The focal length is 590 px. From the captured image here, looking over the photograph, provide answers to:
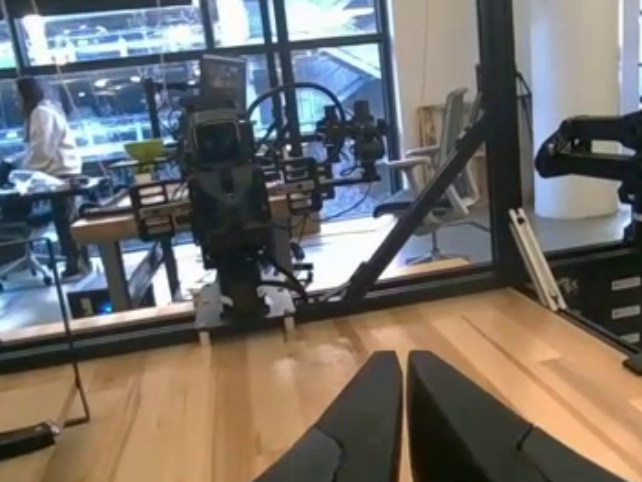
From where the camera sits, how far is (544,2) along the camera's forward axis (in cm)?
377.2

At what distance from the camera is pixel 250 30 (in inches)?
155.58

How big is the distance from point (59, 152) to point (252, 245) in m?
3.282

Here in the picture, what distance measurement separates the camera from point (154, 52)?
383.9 cm

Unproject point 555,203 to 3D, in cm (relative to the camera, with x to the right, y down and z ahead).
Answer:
(171.3, -27.1, 423.7)

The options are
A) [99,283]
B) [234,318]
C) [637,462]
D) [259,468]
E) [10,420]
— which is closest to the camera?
[637,462]

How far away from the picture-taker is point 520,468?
0.200 feet

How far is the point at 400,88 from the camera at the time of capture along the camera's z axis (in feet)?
13.516

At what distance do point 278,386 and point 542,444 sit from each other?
1.791ft

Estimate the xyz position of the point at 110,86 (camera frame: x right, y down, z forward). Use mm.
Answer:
(-1317, -962, 3846)

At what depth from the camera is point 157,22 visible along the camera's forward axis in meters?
3.822

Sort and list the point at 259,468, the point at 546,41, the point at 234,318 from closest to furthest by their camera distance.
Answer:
the point at 259,468, the point at 234,318, the point at 546,41

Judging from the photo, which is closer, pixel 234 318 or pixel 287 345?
pixel 287 345

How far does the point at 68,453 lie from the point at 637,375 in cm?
51.1

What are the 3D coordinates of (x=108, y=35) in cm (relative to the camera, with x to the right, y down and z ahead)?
(-131.5, -127.0, 382.1)

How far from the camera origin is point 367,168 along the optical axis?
2174 mm

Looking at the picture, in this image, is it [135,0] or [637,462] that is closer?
[637,462]

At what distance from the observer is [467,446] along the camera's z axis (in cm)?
6.7

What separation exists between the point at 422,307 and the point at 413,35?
11.986 ft

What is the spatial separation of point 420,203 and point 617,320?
1.121 feet

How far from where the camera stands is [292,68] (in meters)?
4.033

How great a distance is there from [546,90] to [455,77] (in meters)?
0.624

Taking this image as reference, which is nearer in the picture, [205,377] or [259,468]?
[259,468]
